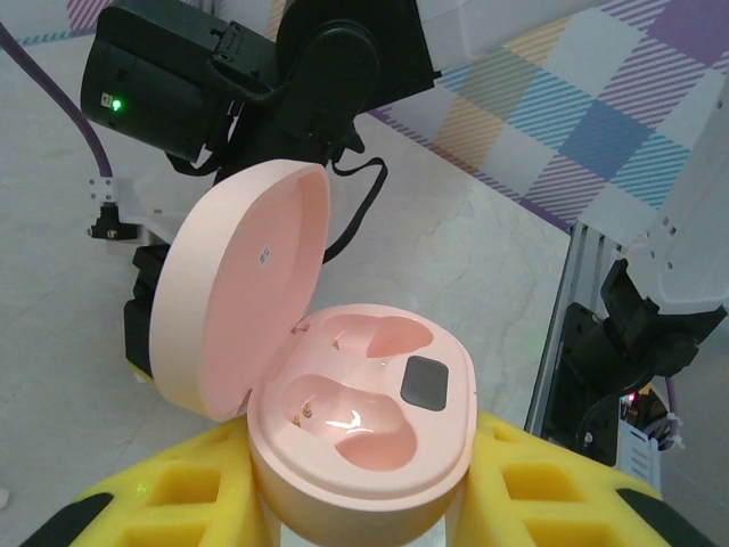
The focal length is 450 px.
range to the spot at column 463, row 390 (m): 0.084
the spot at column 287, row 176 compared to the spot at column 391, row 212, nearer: spot at column 287, row 176
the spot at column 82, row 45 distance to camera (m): 0.580
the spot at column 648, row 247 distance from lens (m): 0.351
